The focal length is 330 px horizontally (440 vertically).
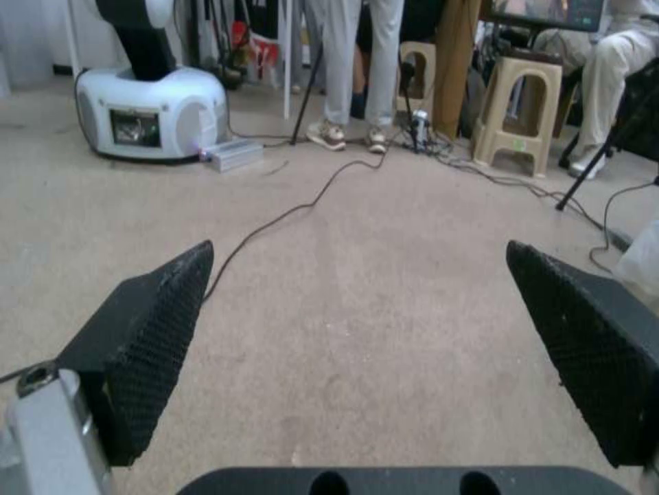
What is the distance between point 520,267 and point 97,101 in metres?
1.433

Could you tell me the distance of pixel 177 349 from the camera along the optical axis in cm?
9.8

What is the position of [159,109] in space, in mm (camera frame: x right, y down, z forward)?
(-624, -367, 1197)

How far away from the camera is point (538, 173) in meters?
1.709

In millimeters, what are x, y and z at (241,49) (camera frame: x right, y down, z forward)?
(-693, -1112, 2532)

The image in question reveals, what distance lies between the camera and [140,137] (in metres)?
1.226

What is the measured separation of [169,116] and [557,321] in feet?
4.435

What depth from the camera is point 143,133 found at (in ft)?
4.012

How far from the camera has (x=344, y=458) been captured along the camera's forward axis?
524mm

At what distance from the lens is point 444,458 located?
0.539 metres

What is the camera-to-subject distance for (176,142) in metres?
1.260

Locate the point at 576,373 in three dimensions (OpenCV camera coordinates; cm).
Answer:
(6.3, 2.5, 8.6)

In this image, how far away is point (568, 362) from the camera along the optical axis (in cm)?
8.8

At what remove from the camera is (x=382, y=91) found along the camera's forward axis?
166.4cm
